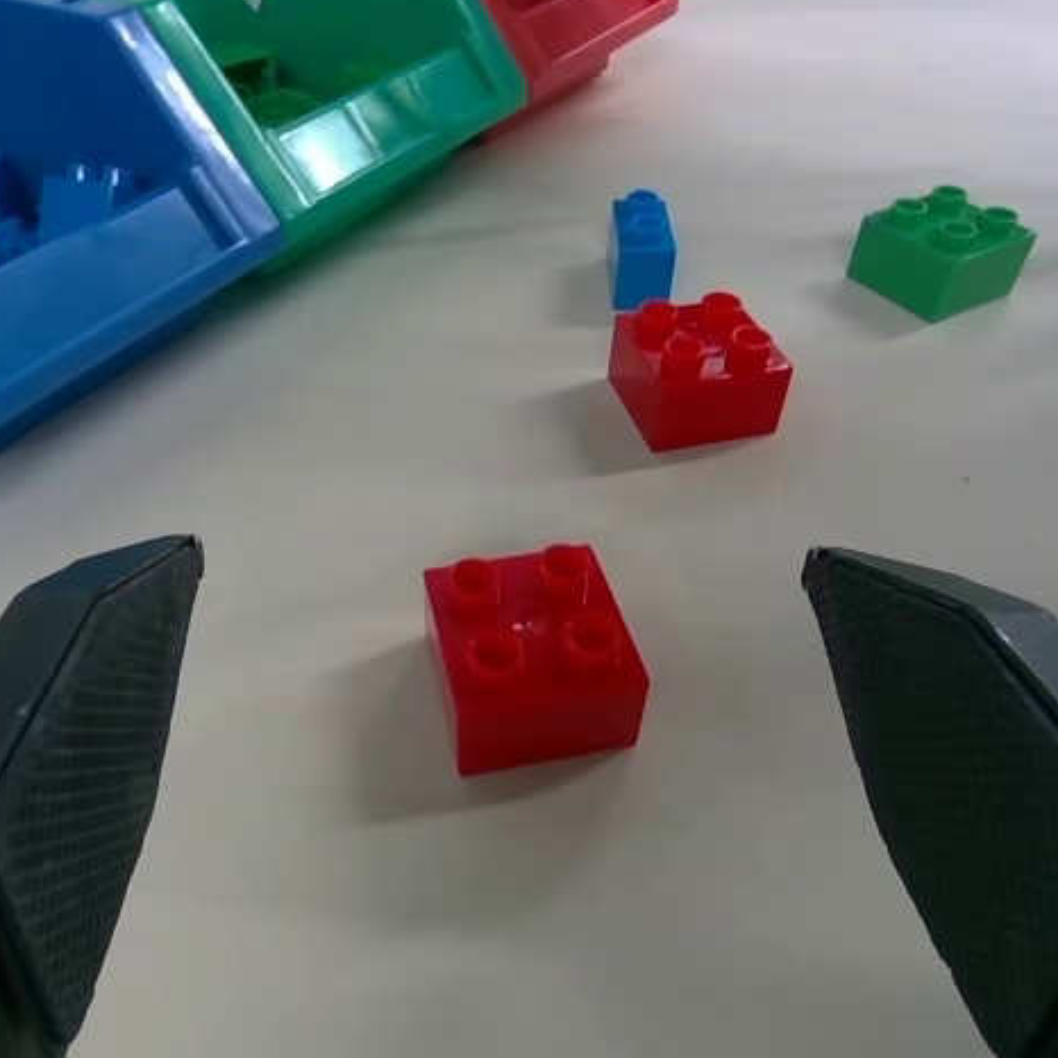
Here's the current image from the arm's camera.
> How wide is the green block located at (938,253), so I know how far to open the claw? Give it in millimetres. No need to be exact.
45 millimetres
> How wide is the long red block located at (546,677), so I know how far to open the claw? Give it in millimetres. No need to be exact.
31 millimetres
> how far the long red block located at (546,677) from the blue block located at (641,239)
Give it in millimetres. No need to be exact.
148 millimetres
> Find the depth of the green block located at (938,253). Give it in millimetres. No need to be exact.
238 millimetres
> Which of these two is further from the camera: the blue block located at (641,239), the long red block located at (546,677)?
the blue block
